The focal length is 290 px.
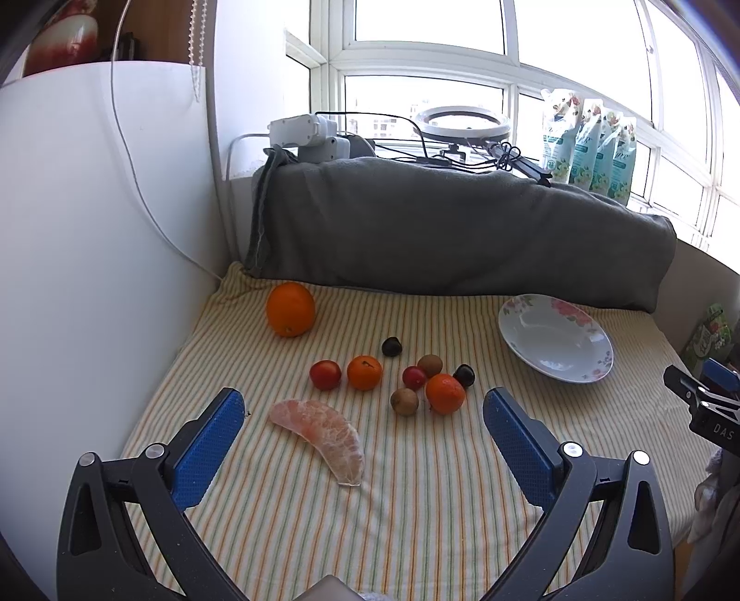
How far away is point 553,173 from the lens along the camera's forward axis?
43.4 cm

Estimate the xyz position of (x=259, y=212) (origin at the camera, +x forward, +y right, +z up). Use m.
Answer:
(0.348, -0.140, 0.125)

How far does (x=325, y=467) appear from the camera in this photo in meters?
0.206

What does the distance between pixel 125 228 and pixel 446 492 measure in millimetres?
386

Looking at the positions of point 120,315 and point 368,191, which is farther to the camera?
point 368,191

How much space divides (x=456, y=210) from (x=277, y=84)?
506mm

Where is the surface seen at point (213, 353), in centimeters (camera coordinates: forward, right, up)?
(30.9, -18.3, -5.8)

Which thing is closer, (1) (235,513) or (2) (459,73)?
(1) (235,513)

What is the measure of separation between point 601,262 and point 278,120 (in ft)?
1.854

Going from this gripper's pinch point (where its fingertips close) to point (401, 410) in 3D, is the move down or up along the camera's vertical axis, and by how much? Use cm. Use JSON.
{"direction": "down", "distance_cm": 5.8}

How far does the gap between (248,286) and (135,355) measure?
0.204 meters

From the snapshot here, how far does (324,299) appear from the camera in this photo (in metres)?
0.395

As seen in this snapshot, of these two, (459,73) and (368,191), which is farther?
(459,73)

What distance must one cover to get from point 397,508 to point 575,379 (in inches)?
9.03

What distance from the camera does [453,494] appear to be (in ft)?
0.593

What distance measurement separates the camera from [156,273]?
0.269 meters

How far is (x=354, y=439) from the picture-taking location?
21.1 cm

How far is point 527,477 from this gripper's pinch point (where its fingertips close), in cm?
8.5

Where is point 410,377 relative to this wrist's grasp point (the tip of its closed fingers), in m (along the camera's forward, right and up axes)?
(0.139, 0.046, -0.035)

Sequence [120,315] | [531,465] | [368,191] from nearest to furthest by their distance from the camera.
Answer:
[531,465] < [120,315] < [368,191]

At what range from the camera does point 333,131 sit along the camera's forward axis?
359mm

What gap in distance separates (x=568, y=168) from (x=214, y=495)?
71.8 centimetres

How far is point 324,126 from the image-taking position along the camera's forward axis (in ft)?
1.107

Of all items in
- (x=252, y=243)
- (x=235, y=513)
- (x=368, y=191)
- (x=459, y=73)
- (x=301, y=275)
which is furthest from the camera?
(x=459, y=73)

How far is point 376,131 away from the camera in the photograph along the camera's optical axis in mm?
922

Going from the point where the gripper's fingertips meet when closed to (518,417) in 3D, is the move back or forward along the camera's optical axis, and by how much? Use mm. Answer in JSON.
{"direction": "back", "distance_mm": 54}

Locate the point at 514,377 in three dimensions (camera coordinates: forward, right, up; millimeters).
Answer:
(281, 169, -80)
